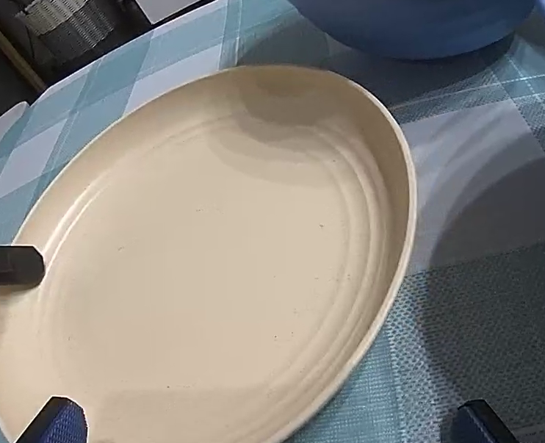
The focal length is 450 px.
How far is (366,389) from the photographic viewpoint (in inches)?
5.00

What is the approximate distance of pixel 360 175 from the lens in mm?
172

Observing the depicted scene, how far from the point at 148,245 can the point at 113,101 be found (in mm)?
178

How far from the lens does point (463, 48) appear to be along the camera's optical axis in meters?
0.174

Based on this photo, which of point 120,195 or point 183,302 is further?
point 120,195

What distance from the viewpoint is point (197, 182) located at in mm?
213

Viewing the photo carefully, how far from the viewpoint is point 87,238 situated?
0.722 ft

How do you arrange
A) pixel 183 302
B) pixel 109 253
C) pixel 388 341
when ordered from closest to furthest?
1. pixel 388 341
2. pixel 183 302
3. pixel 109 253

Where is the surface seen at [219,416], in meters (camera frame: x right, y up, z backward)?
(-0.017, -0.063, -0.137)

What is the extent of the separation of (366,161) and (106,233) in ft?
0.432

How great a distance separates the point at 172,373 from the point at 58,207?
0.124 metres

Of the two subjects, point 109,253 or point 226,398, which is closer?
point 226,398

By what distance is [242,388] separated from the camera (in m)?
0.141

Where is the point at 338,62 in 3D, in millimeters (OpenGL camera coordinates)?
(36, 89, -238)

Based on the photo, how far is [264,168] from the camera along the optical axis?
0.657 ft

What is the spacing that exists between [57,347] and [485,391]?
173 millimetres

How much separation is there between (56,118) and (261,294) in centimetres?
30.2

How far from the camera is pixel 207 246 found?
187 mm

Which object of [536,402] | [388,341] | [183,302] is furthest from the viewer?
[183,302]

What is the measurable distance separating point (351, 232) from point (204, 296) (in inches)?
2.41

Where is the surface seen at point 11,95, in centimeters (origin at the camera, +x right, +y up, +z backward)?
(-110.6, 57.3, -165.2)

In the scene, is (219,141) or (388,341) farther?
(219,141)

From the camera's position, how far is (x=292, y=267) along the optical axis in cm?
16.4
